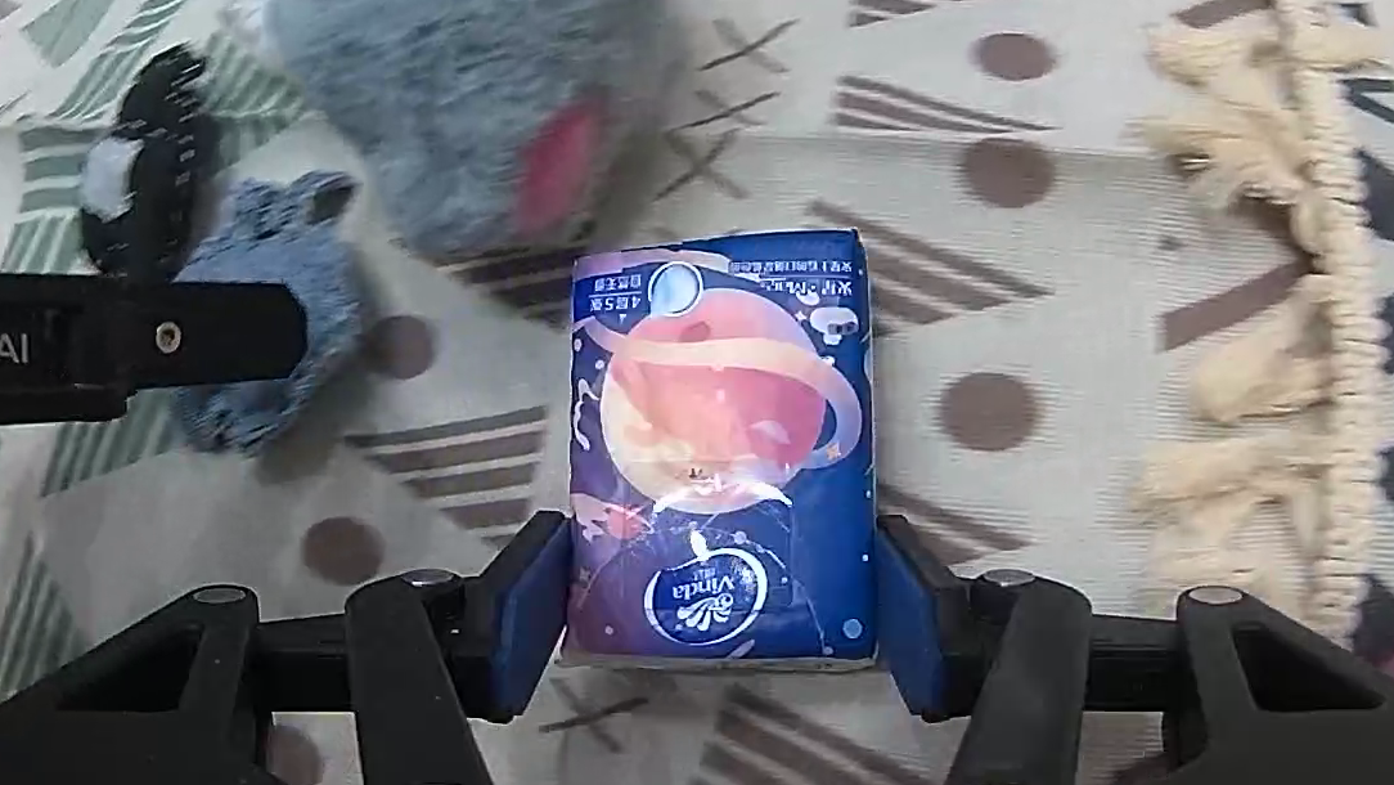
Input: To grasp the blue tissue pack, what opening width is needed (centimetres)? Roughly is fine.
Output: approx. 4 centimeters
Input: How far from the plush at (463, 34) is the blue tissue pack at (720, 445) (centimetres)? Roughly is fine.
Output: approx. 8 centimeters
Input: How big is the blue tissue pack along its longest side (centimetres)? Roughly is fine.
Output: approx. 6 centimeters
